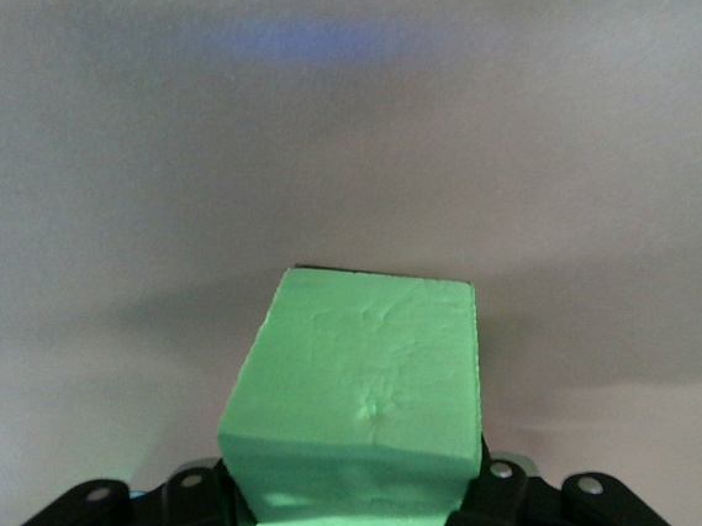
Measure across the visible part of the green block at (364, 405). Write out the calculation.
Actual size ≈ 5.8 cm
Edge pixels: (227, 405), (479, 405)
Size in pixels = 479 − 227 = 252 px
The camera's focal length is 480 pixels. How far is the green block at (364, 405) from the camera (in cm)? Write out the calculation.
Depth = focal length × actual size / size in pixels = 480 × 5.8 / 252 = 11.0 cm
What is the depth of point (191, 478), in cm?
11.1
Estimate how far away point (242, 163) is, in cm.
13.7
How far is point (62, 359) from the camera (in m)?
0.200
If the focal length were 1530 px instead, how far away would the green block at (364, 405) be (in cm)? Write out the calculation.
Depth = focal length × actual size / size in pixels = 1530 × 5.8 / 252 = 35.2 cm
